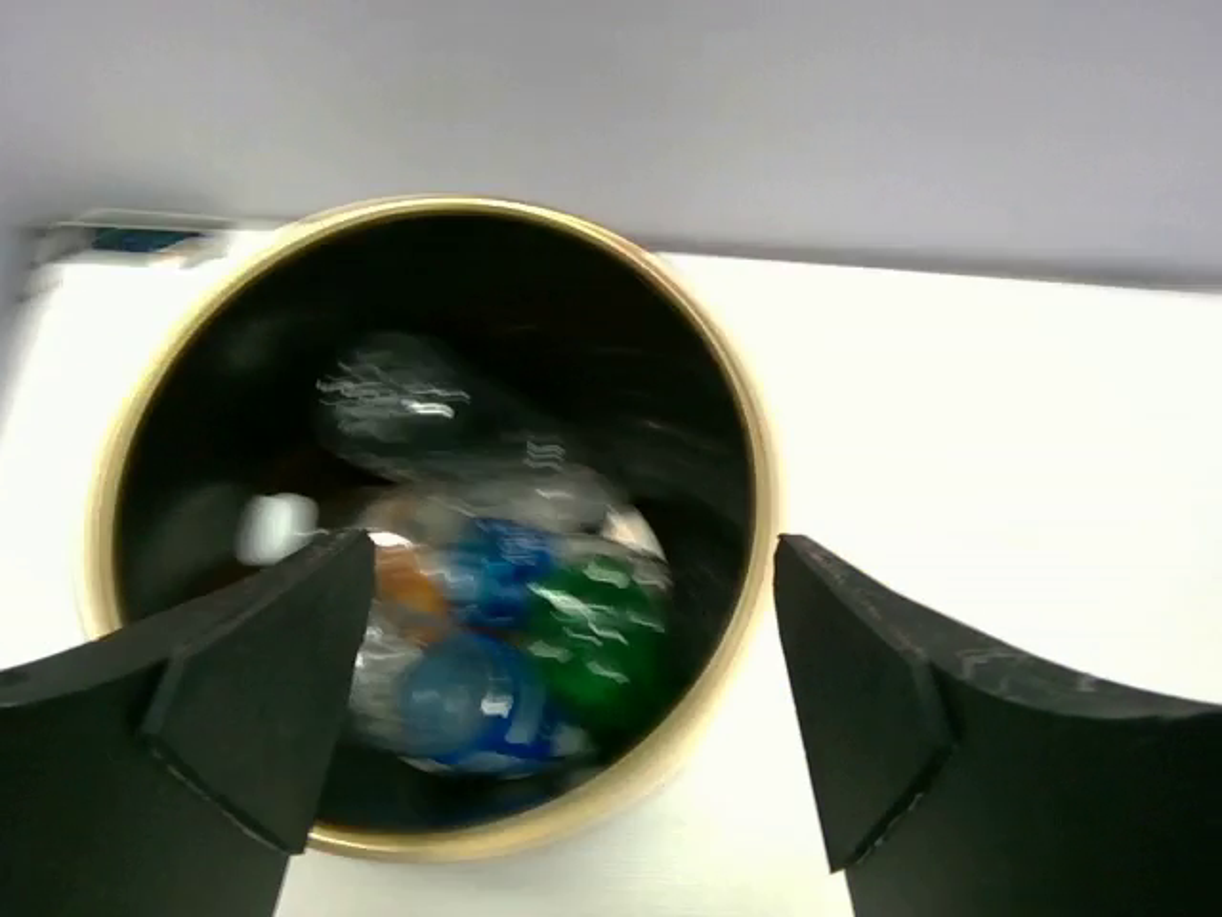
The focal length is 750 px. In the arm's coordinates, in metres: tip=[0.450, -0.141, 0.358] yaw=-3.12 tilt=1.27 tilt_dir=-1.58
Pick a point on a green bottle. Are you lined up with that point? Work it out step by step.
Green bottle: at (608, 621)
Where the gripper would land if it went straight down: (547, 658)
Error right in the image ≈ 0.023 m
Error up in the image ≈ 0.014 m
Image right, in the arm's axes = (cos(yaw), sin(yaw)) = (cos(-3.12), sin(-3.12)) = (-1.000, -0.022)
Image up, in the arm's axes = (-sin(yaw), cos(yaw)) = (0.022, -1.000)
Move = error right × image right + error up × image up = 0.023 × (-1.000, -0.022) + 0.014 × (0.022, -1.000) = (-0.023, -0.015) m
Target = tip + move = (0.450, -0.141) + (-0.023, -0.015) = (0.427, -0.156) m
Distance to move = √((-0.023)² + (-0.015)²) = 0.027 m
Lined up (within 0.02 m)? 0.027 ≥ 0.02, so no
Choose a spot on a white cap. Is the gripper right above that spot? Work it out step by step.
White cap: at (281, 526)
Where the gripper would land if it went straight down: (547, 658)
Error right in the image ≈ -0.116 m
Error up in the image ≈ 0.055 m
Image right, in the arm's axes = (cos(yaw), sin(yaw)) = (cos(-3.12), sin(-3.12)) = (-1.000, -0.022)
Image up, in the arm's axes = (-sin(yaw), cos(yaw)) = (0.022, -1.000)
Move = error right × image right + error up × image up = -0.116 × (-1.000, -0.022) + 0.055 × (0.022, -1.000) = (0.117, -0.052) m
Target = tip + move = (0.450, -0.141) + (0.117, -0.052) = (0.567, -0.193) m
Distance to move = √(0.117² + (-0.052)²) = 0.128 m
Lined up (within 0.02 m)? 0.128 ≥ 0.02, so no
